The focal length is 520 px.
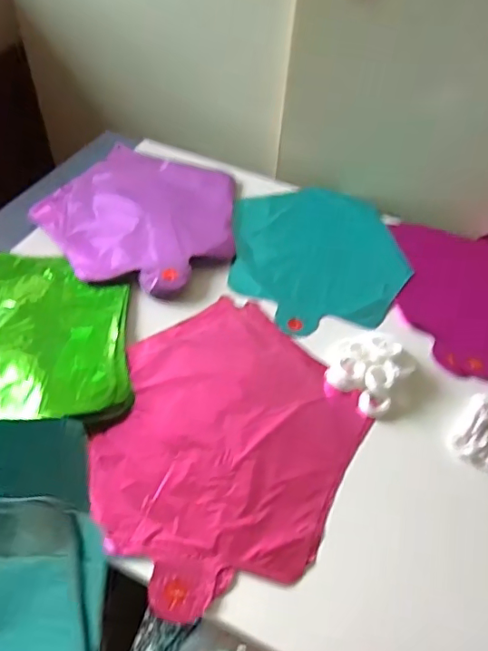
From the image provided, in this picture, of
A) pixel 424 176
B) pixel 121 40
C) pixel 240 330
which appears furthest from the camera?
pixel 121 40

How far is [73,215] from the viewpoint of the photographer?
0.61 metres

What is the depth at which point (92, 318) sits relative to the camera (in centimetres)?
49.7

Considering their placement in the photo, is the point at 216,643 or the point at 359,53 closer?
the point at 216,643

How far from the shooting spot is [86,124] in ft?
3.24

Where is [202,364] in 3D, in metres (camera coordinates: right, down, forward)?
(-0.038, 0.036, 0.480)

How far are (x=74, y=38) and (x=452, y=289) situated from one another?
0.78 metres

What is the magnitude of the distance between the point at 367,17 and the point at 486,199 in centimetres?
28.3

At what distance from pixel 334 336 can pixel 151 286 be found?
0.19 meters

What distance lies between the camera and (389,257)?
1.944 ft

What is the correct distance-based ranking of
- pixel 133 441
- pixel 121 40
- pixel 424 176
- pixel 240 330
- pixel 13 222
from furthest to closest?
pixel 121 40 > pixel 424 176 > pixel 13 222 > pixel 240 330 > pixel 133 441

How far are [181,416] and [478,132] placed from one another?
53.5 centimetres

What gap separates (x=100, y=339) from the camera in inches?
18.78

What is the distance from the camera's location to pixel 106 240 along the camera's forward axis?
57.1 cm

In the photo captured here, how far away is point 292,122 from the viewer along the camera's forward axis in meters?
0.75

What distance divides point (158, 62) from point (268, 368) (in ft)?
2.60

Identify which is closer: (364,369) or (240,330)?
(364,369)

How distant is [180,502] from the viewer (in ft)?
1.29

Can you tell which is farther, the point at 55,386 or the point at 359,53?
the point at 359,53

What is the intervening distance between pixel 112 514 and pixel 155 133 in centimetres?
86.1

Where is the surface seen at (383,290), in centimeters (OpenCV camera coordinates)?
(15.0, -3.8, 55.9)

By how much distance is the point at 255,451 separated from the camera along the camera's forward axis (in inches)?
16.68

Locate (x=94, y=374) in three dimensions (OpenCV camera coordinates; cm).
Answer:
(-12.8, 4.2, 44.6)
